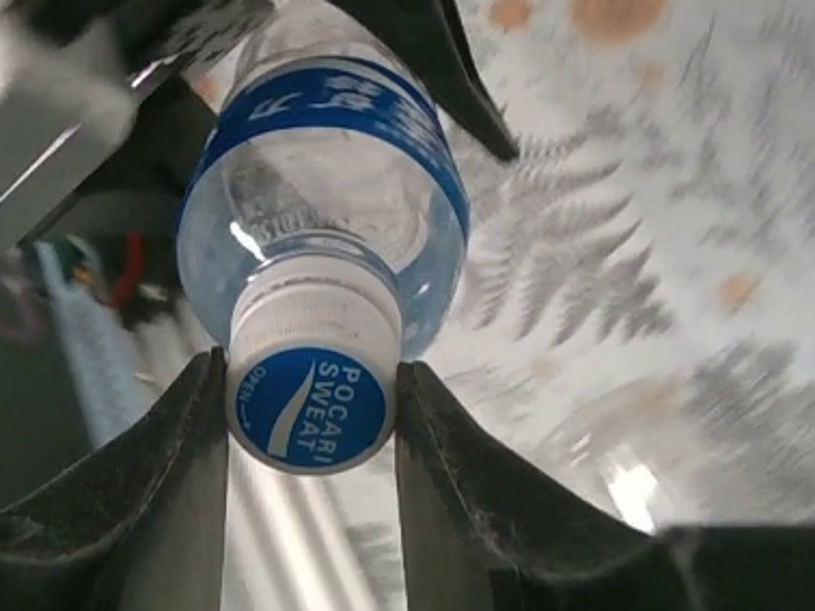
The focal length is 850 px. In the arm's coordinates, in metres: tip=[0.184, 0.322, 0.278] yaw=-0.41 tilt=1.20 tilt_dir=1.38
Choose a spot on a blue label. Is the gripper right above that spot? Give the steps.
Blue label: pixel (311, 406)
Where the gripper would land: (622, 451)
Offset right in the picture ≈ 0.015 m, ignoring height (the point only appears left of the landing spot because of the viewpoint)
Offset up in the picture ≈ -0.010 m, ignoring height (the point only appears above the landing spot because of the viewpoint)
Picture right, in the arm's axes = (cos(yaw), sin(yaw)) = (cos(-0.41), sin(-0.41)) = (0.917, -0.399)
Picture up, in the arm's axes = (-sin(yaw), cos(yaw)) = (0.399, 0.917)
Move = offset right × picture right + offset up × picture up = 0.015 × (0.917, -0.399) + (-0.010) × (0.399, 0.917) = (0.010, -0.015) m
Goal = tip + move = (0.184, 0.322) + (0.010, -0.015) = (0.194, 0.307) m
Length of the move = √(0.010² + (-0.015)²) = 0.018 m
Lined up (within 0.02 m)? 0.018 < 0.02, so yes
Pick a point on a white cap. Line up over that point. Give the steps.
White cap: pixel (315, 320)
Where the gripper would land: (622, 451)
Offset right in the picture ≈ 0.005 m, ignoring height (the point only appears left of the landing spot because of the viewpoint)
Offset up in the picture ≈ 0.006 m
Picture right, in the arm's axes = (cos(yaw), sin(yaw)) = (cos(-0.41), sin(-0.41)) = (0.917, -0.399)
Picture up, in the arm's axes = (-sin(yaw), cos(yaw)) = (0.399, 0.917)
Move = offset right × picture right + offset up × picture up = 0.005 × (0.917, -0.399) + 0.006 × (0.399, 0.917) = (0.007, 0.004) m
Goal = tip + move = (0.184, 0.322) + (0.007, 0.004) = (0.191, 0.326) m
Length of the move = √(0.007² + 0.004²) = 0.008 m
Lined up to begin with (within 0.02 m)? 0.008 < 0.02, so yes
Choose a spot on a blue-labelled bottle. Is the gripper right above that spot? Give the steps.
Blue-labelled bottle: pixel (326, 204)
Where the gripper would land: (622, 451)
Offset right in the picture ≈ -0.006 m
Offset up in the picture ≈ 0.037 m
Picture right, in the arm's axes = (cos(yaw), sin(yaw)) = (cos(-0.41), sin(-0.41)) = (0.917, -0.399)
Picture up, in the arm's axes = (-sin(yaw), cos(yaw)) = (0.399, 0.917)
Move = offset right × picture right + offset up × picture up = -0.006 × (0.917, -0.399) + 0.037 × (0.399, 0.917) = (0.009, 0.036) m
Goal = tip + move = (0.184, 0.322) + (0.009, 0.036) = (0.193, 0.358) m
Length of the move = √(0.009² + 0.036²) = 0.037 m
Lined up (within 0.02 m)? 0.037 ≥ 0.02, so no
